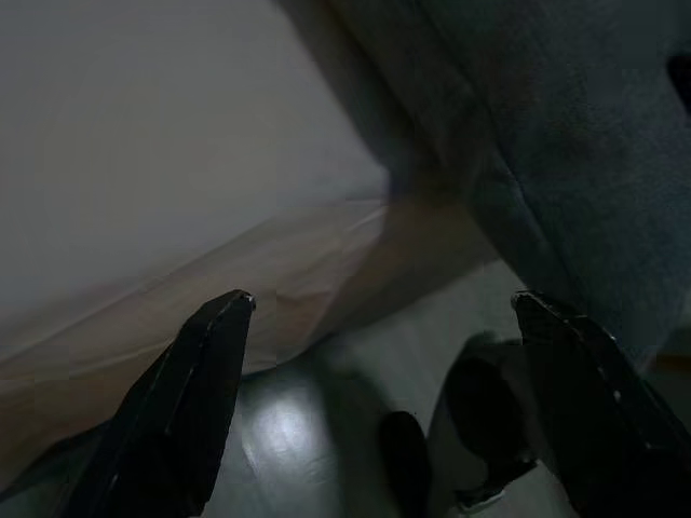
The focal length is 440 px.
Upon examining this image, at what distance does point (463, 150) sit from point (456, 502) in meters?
0.468

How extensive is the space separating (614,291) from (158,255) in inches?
7.45

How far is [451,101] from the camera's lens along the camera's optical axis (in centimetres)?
19.0

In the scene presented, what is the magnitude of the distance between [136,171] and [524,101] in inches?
6.82

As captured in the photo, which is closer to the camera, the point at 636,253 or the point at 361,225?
the point at 636,253

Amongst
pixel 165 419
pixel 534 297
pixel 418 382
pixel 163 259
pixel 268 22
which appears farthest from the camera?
pixel 418 382

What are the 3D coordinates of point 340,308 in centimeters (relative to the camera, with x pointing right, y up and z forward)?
(-0.6, -3.9, 34.3)

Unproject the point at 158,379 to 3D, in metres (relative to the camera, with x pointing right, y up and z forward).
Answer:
(-0.032, -0.020, 0.074)

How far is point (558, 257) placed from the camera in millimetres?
167

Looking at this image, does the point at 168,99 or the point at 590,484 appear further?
the point at 168,99

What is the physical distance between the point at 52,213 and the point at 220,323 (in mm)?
149

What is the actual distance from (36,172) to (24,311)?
0.062m

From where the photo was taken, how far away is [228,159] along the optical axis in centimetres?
22.3

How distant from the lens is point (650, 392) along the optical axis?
0.234ft

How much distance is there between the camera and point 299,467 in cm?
60.6

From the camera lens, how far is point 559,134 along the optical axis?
16.2cm

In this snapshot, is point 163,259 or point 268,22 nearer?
point 163,259

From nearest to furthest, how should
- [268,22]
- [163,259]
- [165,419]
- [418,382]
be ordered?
[165,419]
[163,259]
[268,22]
[418,382]

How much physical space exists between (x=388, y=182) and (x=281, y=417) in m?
0.477

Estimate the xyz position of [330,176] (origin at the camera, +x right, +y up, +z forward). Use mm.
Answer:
(-9, 44, 237)

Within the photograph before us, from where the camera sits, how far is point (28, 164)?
19.7cm

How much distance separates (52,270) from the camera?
0.608ft

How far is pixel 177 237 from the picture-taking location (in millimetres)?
205
